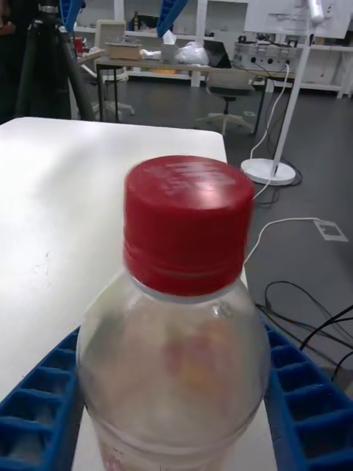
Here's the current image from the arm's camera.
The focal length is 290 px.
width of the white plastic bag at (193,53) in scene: 23.3 centimetres
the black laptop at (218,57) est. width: 14.3 centimetres
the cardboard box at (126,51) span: 24.4 centimetres
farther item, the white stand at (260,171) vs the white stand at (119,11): The white stand at (119,11)
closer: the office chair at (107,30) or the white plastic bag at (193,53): The white plastic bag
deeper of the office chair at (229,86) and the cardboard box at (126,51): The office chair
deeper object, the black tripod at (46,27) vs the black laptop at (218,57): The black laptop
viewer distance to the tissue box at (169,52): 232.7 centimetres
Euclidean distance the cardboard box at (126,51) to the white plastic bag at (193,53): 53.0 centimetres
